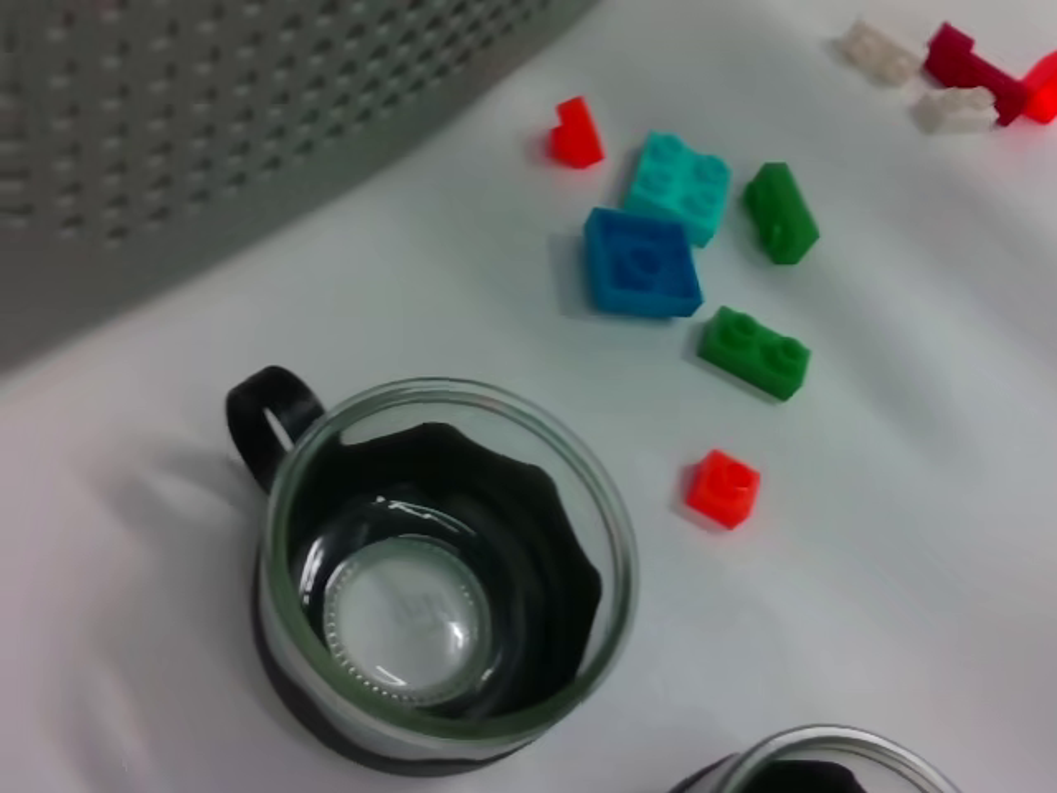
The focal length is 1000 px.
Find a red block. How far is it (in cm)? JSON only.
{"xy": [724, 488], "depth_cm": 27.4}
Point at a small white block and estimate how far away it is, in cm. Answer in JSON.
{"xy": [955, 108], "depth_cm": 40.4}
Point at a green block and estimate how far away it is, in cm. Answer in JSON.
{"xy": [768, 359], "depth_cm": 30.3}
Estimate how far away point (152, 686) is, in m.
0.211
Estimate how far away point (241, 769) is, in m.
0.209
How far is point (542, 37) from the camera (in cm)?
33.1
